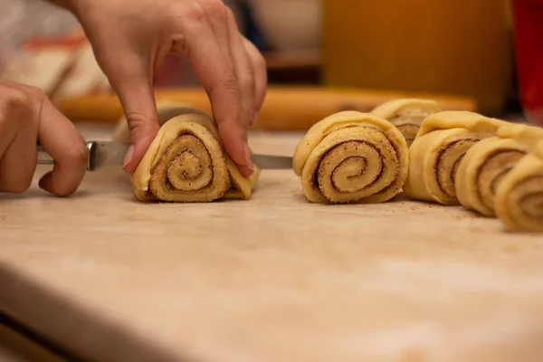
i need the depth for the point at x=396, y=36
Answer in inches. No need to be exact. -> 41 in.
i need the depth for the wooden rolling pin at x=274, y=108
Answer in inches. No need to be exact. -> 38 in.
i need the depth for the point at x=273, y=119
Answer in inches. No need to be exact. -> 38 in.
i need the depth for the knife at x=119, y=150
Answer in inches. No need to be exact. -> 26 in.
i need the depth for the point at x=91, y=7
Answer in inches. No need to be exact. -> 25 in.
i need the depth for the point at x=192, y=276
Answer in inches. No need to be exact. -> 18 in.
